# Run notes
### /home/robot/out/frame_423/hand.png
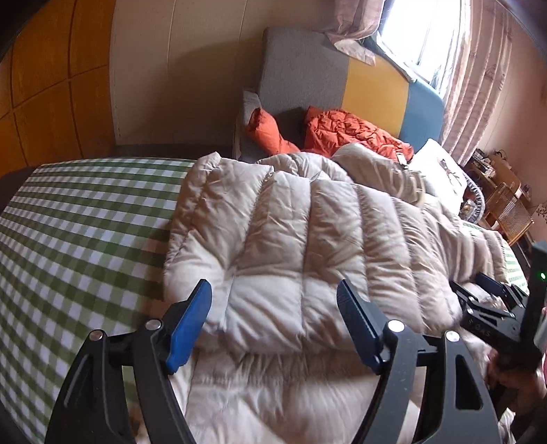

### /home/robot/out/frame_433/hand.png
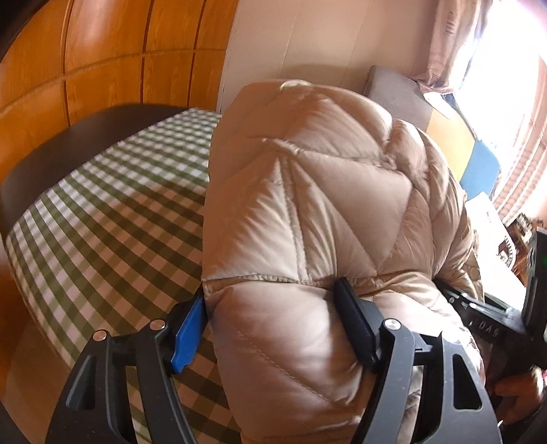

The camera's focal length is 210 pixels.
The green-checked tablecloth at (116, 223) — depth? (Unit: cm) 19.3cm.
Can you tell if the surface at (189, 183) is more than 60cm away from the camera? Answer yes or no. No.
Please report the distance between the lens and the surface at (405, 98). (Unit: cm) 78.6cm.
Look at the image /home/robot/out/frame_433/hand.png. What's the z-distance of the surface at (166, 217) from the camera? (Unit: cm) 21.6cm.
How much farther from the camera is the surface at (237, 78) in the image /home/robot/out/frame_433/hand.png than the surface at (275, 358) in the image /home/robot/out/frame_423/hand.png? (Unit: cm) 104.3cm.
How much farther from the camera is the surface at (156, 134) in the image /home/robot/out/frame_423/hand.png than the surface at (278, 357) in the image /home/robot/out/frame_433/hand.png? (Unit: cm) 99.9cm.
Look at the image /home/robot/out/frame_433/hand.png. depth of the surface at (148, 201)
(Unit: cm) 22.6cm.
